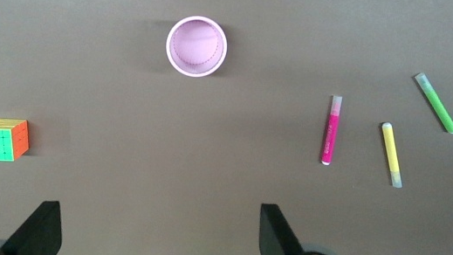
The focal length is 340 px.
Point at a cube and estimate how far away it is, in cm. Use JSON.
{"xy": [3, 138], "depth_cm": 57.8}
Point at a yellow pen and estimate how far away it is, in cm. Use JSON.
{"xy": [387, 127], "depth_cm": 61.3}
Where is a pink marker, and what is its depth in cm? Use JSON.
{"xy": [337, 100], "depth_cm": 61.0}
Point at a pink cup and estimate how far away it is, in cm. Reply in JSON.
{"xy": [197, 44], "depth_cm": 58.9}
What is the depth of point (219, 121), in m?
0.624
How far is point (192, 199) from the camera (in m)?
0.659
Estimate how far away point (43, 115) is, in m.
0.629
